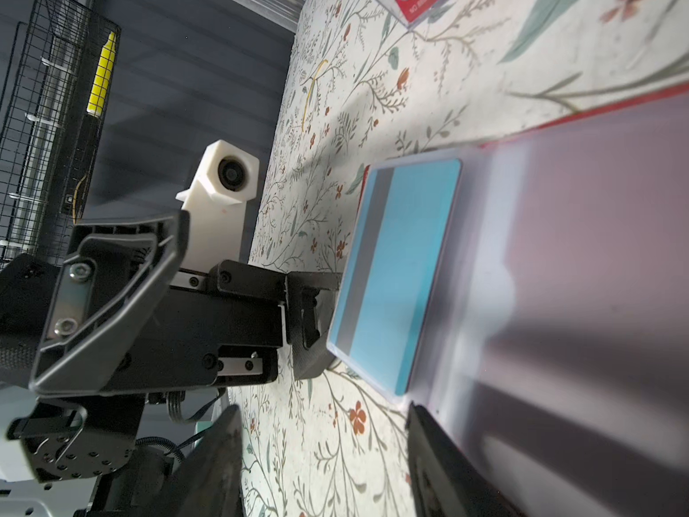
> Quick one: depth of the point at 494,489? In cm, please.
8.6 centimeters
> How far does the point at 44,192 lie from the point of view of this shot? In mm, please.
477 millimeters
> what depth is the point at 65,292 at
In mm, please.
111 millimeters
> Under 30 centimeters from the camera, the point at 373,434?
yes
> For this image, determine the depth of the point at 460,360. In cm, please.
10.2 centimeters
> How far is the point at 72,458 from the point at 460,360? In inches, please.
10.7 inches
